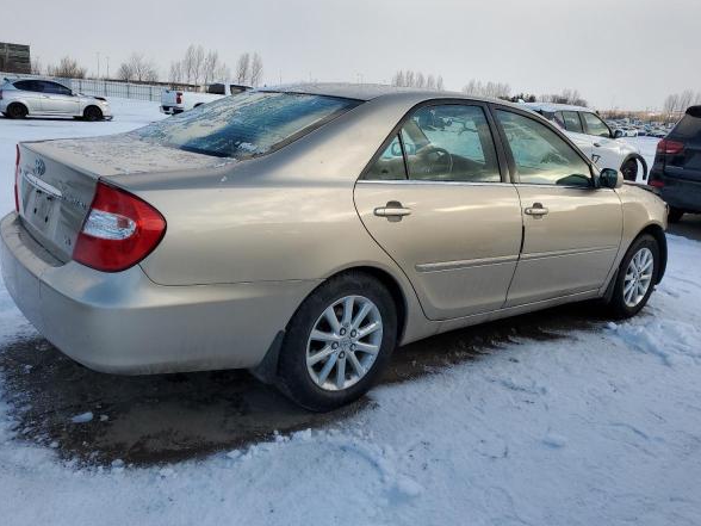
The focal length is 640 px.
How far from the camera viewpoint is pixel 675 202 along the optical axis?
8.08m

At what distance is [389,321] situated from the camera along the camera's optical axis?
312cm

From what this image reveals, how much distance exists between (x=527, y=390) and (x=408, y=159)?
1.39m

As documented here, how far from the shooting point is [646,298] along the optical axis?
4.90 metres

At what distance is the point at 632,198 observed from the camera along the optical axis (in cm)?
452

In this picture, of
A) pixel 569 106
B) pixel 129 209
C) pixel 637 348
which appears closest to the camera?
pixel 129 209

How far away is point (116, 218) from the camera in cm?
237

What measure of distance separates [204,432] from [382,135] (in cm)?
159

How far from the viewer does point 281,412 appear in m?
3.00

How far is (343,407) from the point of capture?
3.08 meters

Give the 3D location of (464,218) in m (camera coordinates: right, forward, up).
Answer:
(0.59, 3.29, 0.23)

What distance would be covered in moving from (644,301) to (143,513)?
13.2ft

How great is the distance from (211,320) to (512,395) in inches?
66.7

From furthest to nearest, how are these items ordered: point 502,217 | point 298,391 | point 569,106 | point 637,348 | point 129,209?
point 569,106
point 637,348
point 502,217
point 298,391
point 129,209

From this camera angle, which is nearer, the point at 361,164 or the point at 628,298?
the point at 361,164

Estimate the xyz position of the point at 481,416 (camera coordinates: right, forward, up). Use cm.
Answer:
(63, 310, -74)

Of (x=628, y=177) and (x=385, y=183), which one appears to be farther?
(x=628, y=177)

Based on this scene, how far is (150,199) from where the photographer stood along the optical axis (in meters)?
2.36

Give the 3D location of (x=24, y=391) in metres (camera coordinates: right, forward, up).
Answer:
(-1.54, 2.98, -0.61)

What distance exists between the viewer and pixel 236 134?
3077 millimetres

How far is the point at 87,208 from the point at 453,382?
80.9 inches

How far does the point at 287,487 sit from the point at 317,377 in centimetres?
60

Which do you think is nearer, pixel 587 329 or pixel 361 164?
pixel 361 164
